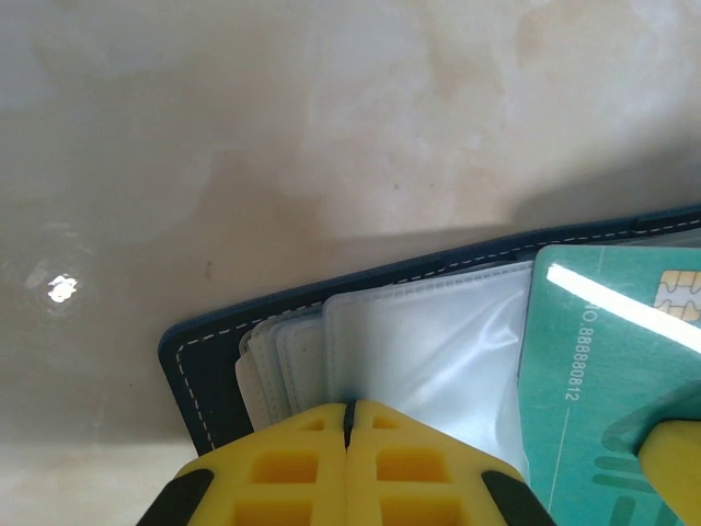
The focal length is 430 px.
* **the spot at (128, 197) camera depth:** 7.0 centimetres
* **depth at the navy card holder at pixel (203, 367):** 8.4 centimetres
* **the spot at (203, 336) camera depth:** 8.2 centimetres
